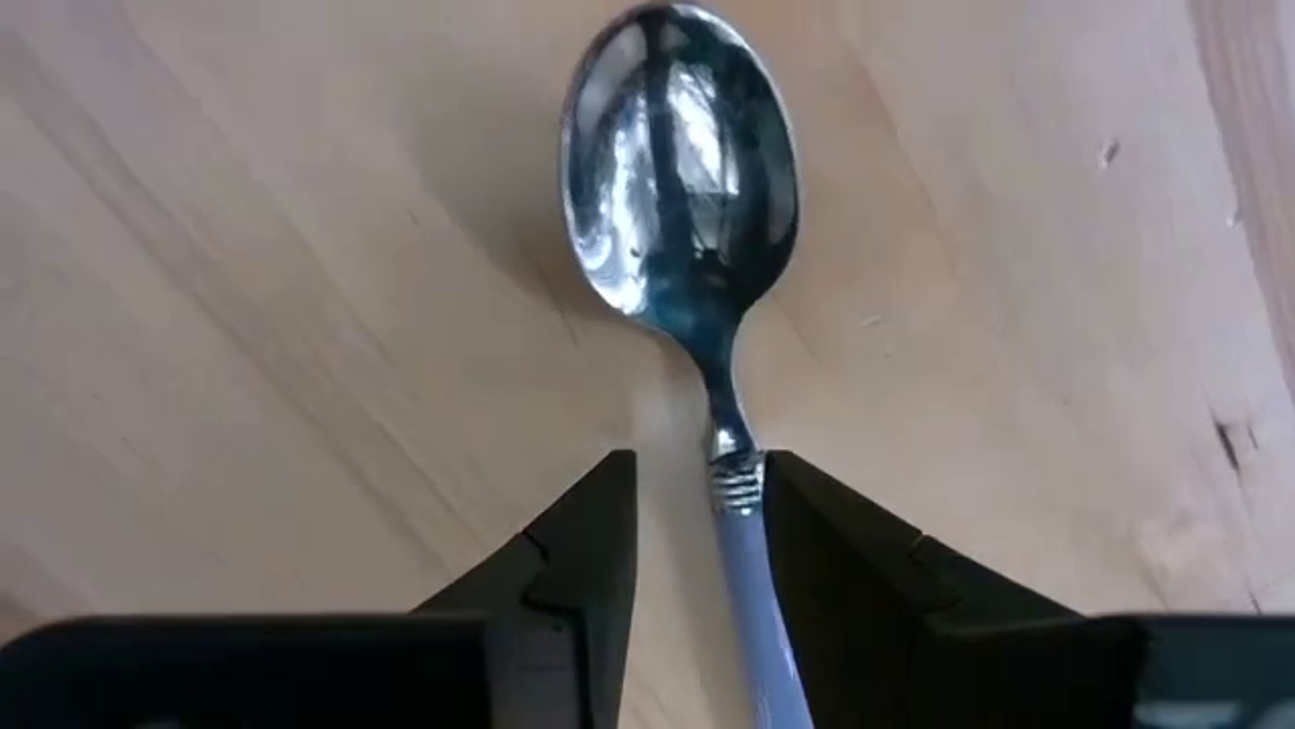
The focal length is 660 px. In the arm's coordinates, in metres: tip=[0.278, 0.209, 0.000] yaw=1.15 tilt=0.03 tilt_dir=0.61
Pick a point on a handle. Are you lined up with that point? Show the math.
Handle: at (753, 606)
Spot straight below the gripper: (704, 447)
Offset right in the picture: about 0.010 m
Offset up in the picture: about -0.035 m
Picture right, in the arm's axes = (cos(yaw), sin(yaw)) = (cos(1.15), sin(1.15)) = (0.408, 0.913)
Picture up, in the arm's axes = (-sin(yaw), cos(yaw)) = (-0.913, 0.408)
Move = offset right * picture right + offset up * picture up = 0.010 * (0.408, 0.913) + (-0.035) * (-0.913, 0.408) = (0.036, -0.005) m
Target = tip + move = (0.278, 0.209) + (0.036, -0.005) = (0.314, 0.204) m
Distance to move = sqrt(0.036^2 + (-0.005)^2) = 0.036 m
Lined up (within 0.02 m)? 0.036 >= 0.02, so no
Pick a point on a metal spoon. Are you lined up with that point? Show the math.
Metal spoon: at (678, 165)
Spot straight below the gripper: (704, 447)
Offset right in the picture: about -0.006 m
Offset up in the picture: about 0.051 m
Picture right, in the arm's axes = (cos(yaw), sin(yaw)) = (cos(1.15), sin(1.15)) = (0.408, 0.913)
Picture up, in the arm's axes = (-sin(yaw), cos(yaw)) = (-0.913, 0.408)
Move = offset right * picture right + offset up * picture up = -0.006 * (0.408, 0.913) + 0.051 * (-0.913, 0.408) = (-0.049, 0.015) m
Target = tip + move = (0.278, 0.209) + (-0.049, 0.015) = (0.229, 0.224) m
Distance to move = sqrt((-0.049)^2 + 0.015^2) = 0.051 m
Lined up (within 0.02 m)? 0.051 >= 0.02, so no
